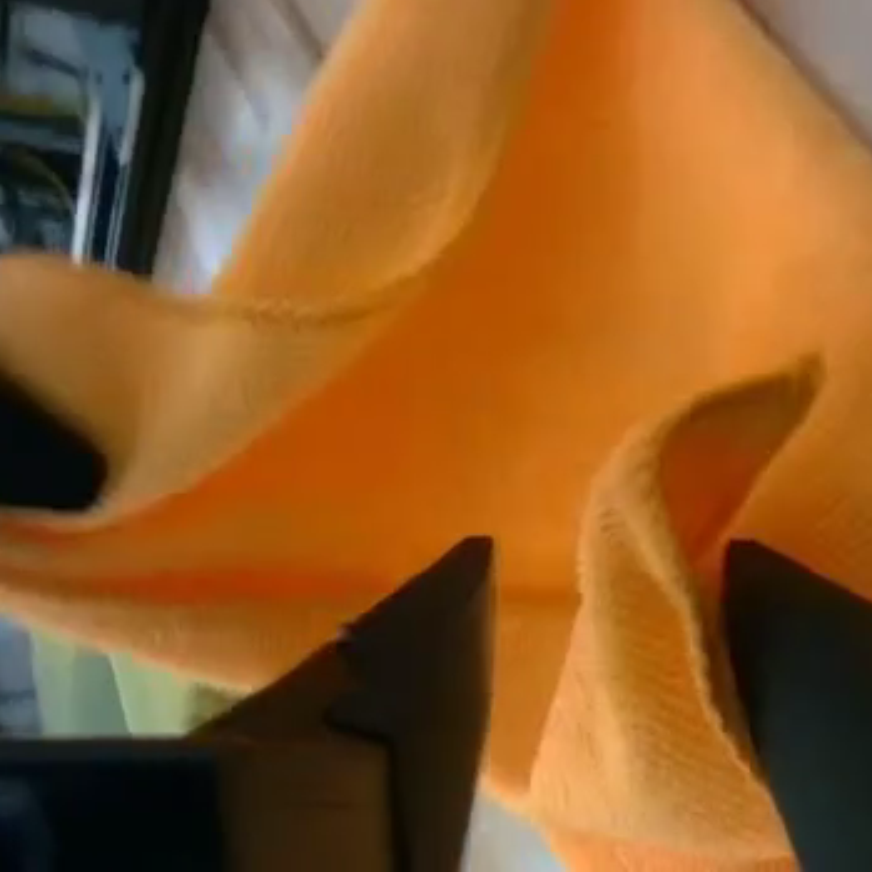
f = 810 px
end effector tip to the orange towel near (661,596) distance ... 0.8 cm
